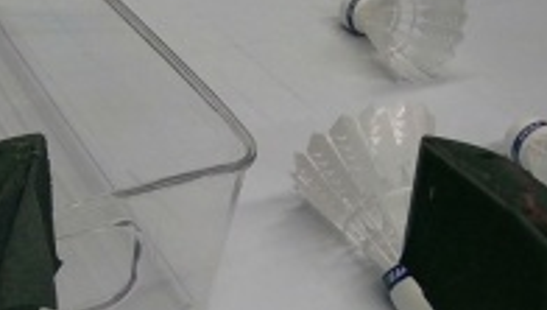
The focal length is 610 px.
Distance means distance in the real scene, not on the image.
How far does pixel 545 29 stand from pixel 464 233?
0.475 meters

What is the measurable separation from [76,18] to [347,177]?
0.125 meters

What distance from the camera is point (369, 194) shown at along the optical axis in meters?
0.234

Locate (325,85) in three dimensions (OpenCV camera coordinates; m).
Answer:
(0.029, -0.040, 0.367)

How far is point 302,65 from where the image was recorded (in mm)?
381

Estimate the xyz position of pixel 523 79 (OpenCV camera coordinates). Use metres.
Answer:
(0.165, -0.049, 0.435)

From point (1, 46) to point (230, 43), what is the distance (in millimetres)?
135

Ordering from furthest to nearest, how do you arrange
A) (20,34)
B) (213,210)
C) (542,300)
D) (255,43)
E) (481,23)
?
1. (481,23)
2. (255,43)
3. (20,34)
4. (213,210)
5. (542,300)

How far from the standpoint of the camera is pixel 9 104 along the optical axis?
280mm

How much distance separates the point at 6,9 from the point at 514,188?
0.996ft

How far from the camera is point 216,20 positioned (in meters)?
0.404

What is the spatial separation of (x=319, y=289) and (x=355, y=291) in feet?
0.048

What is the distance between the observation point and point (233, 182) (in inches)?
6.21

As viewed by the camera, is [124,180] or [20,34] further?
[20,34]

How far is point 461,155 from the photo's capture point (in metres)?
0.106

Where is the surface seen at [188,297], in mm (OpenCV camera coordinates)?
(-26, 44, 181)

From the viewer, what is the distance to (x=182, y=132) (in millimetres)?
194

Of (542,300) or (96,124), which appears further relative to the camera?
(96,124)

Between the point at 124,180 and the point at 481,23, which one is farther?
the point at 481,23

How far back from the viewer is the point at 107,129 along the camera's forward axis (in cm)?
25.2

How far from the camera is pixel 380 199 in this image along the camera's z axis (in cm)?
23.4

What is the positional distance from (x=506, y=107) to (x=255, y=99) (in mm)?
164

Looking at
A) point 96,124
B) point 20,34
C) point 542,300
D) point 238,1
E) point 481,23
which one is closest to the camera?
point 542,300
